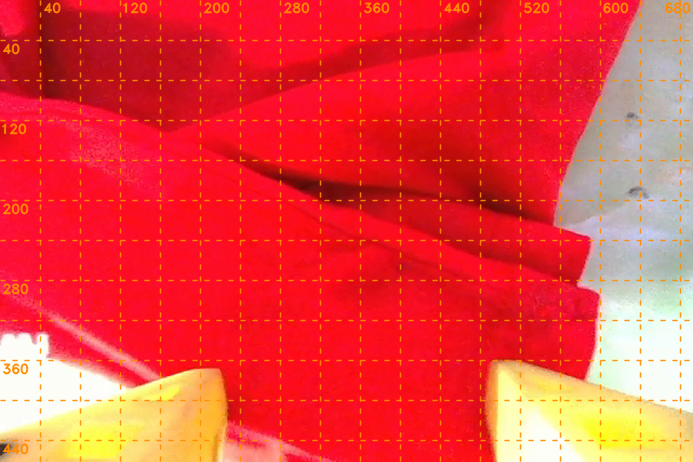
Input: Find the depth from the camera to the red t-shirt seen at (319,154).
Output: ~4 inches
